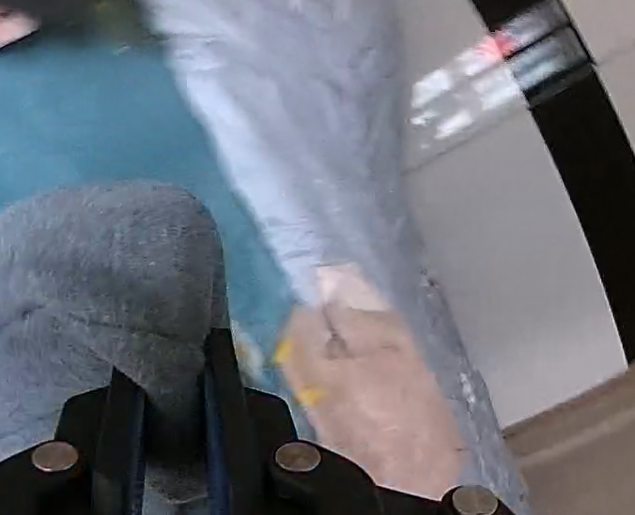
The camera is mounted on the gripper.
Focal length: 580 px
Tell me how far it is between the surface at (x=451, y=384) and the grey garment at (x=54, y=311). Approx. 1.29 meters.
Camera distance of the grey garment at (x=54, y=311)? Approx. 0.10 meters.
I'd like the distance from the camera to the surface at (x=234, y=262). Approx. 0.64 meters.
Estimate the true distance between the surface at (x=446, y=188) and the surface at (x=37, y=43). Approx. 1.64 meters.
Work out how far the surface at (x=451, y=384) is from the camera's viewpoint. Approx. 1.30 meters.
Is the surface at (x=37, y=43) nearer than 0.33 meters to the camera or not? No.
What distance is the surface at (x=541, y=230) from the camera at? Approx. 1.91 meters.
